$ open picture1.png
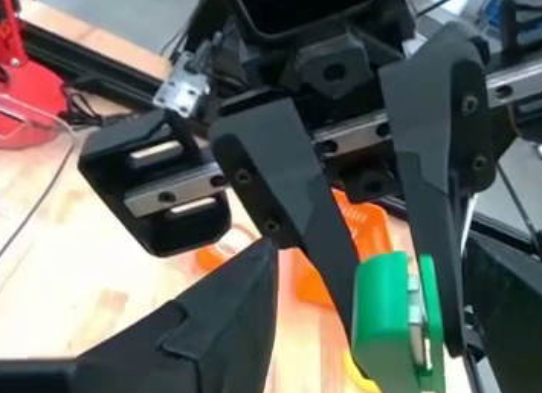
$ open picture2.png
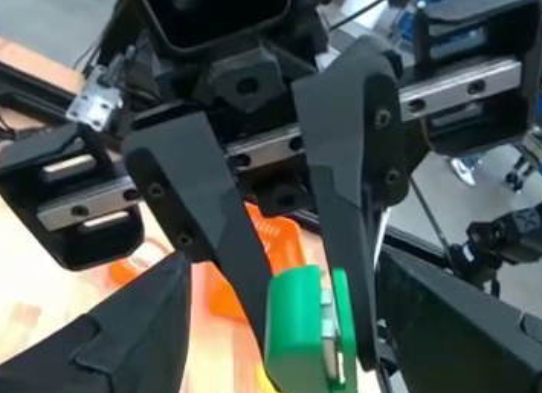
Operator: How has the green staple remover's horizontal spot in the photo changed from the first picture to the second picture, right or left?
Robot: Left
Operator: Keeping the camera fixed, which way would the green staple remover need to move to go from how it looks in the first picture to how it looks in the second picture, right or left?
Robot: Left
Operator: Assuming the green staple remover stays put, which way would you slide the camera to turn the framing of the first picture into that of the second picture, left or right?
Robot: Right
